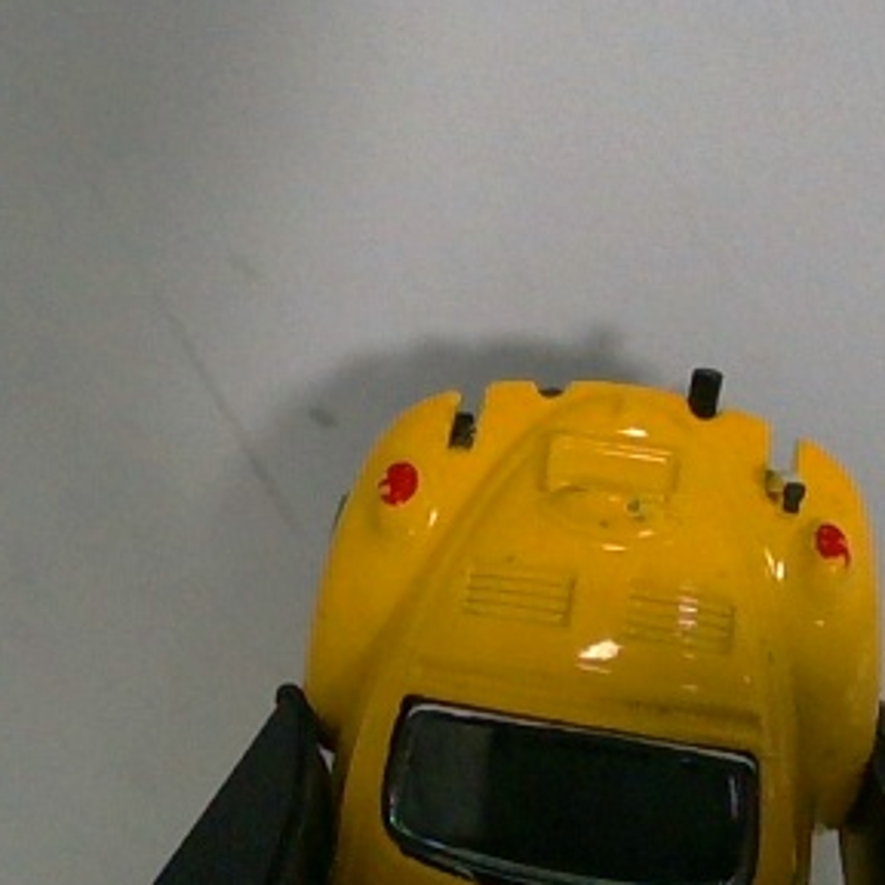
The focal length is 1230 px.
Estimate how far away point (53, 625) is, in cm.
13.9
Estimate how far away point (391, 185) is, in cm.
11.2
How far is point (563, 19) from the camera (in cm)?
10.3
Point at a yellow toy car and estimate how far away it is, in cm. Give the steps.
Pixel: (597, 643)
Edges: (336, 768), (865, 768)
Size in pixels = 865 - 336 = 529 px
Physical size ≈ 3.7 cm
Distance from the camera = focal length × physical size / size in pixels = 1230 × 3.7 / 529 = 8.6 cm
